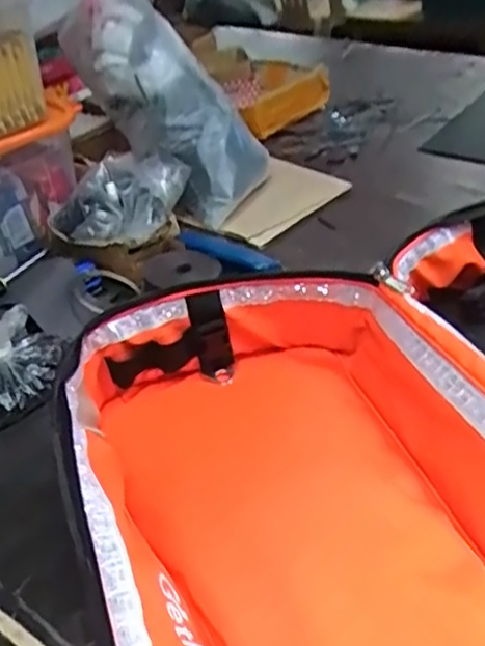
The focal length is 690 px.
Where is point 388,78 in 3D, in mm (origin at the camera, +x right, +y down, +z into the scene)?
(303, -508, 1466)

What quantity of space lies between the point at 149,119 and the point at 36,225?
22.4cm

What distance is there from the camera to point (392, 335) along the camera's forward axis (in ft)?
2.209

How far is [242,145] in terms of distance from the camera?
3.327 ft

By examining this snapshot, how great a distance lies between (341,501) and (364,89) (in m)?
1.079

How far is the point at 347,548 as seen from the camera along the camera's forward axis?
0.523 m

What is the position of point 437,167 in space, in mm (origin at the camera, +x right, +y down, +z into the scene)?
(308, -246, 1114)

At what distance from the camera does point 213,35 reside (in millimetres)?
1521

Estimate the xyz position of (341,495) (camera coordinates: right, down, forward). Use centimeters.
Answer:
(8.1, 14.1, 56.4)

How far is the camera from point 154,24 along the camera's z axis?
1.002 meters

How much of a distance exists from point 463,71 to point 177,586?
4.254 ft

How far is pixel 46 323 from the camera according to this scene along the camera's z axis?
85.0 centimetres

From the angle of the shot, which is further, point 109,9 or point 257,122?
point 257,122

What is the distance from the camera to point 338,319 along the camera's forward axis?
74.7 cm

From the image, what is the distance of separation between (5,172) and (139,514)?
53.4 cm

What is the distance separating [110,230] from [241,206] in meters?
0.213

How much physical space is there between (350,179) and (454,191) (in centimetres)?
16.1

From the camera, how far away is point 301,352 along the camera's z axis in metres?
0.769

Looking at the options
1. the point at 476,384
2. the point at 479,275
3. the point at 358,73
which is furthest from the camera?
the point at 358,73

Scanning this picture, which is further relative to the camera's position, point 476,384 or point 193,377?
point 193,377

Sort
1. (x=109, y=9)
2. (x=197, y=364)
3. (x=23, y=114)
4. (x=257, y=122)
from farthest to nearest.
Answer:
1. (x=257, y=122)
2. (x=109, y=9)
3. (x=23, y=114)
4. (x=197, y=364)

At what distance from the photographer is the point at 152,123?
1.015 metres

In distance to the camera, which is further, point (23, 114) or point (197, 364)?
point (23, 114)
